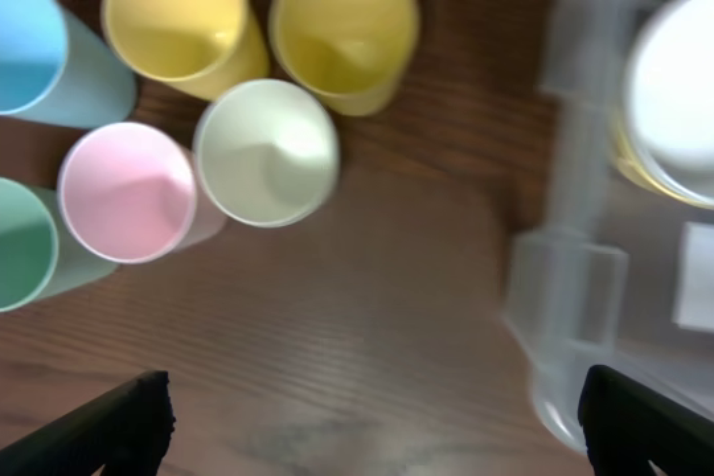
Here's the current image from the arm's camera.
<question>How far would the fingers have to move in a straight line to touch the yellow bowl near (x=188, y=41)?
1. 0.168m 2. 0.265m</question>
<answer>2.</answer>
